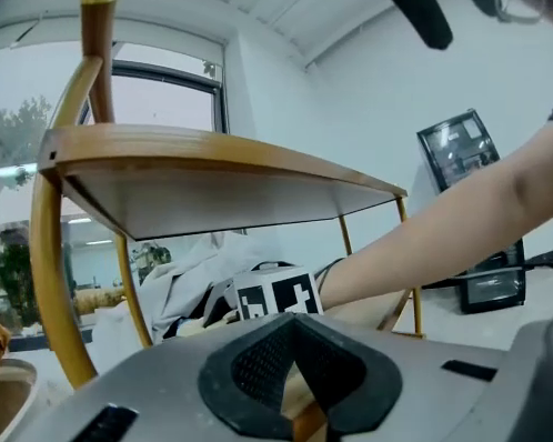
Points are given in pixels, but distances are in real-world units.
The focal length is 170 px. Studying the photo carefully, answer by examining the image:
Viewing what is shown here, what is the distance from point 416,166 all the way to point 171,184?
148.6 cm

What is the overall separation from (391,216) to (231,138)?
135.5 cm

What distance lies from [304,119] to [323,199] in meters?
1.122

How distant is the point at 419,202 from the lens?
1003 mm

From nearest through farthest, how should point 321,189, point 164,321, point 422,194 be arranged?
1. point 321,189
2. point 164,321
3. point 422,194

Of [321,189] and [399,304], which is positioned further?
[399,304]

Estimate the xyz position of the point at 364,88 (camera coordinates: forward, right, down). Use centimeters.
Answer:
(120.0, 77.4, -122.9)

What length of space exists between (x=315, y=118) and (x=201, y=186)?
1442mm

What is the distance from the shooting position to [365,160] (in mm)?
1276

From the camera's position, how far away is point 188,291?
44.5 cm

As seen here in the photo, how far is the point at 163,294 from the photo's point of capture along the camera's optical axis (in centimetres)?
43.8

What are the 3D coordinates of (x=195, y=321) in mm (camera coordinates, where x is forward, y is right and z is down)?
(237, -135, 163)

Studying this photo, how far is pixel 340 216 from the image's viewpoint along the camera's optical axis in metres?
0.604

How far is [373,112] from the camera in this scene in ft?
3.879

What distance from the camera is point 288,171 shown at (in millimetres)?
122

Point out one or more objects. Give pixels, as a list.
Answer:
- monitor [452, 152]

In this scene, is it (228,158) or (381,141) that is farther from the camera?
(381,141)

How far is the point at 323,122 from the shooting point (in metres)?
1.317
